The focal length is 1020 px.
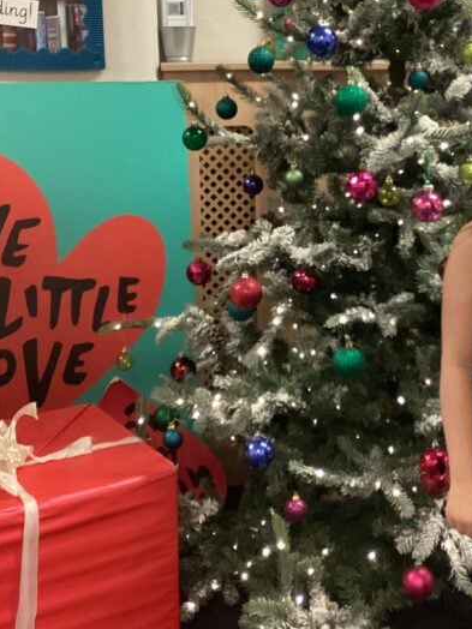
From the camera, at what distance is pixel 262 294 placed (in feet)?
6.21

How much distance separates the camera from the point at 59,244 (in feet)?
8.11

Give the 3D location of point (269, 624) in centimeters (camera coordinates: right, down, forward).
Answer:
(6, 56, 188)

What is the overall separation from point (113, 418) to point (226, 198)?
0.63m

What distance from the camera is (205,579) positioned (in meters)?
2.22

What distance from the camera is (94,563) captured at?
1.85 m

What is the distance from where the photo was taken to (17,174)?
2441 millimetres

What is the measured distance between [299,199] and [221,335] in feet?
1.18

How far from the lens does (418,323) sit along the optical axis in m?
1.92

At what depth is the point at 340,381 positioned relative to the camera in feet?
6.42

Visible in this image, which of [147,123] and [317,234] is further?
[147,123]

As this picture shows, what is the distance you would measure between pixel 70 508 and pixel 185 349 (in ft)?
1.72

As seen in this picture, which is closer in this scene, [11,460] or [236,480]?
[11,460]

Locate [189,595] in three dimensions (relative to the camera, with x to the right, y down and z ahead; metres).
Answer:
(-0.10, 0.59, 2.22)

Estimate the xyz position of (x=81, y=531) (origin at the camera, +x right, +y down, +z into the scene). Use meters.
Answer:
(-0.27, 0.37, 1.82)

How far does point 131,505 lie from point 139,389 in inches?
28.9

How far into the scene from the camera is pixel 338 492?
81.7 inches

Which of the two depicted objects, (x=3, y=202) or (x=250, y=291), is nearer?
(x=250, y=291)

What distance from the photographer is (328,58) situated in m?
1.85

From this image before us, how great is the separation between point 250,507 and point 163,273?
0.61m

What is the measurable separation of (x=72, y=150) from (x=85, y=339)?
454 mm
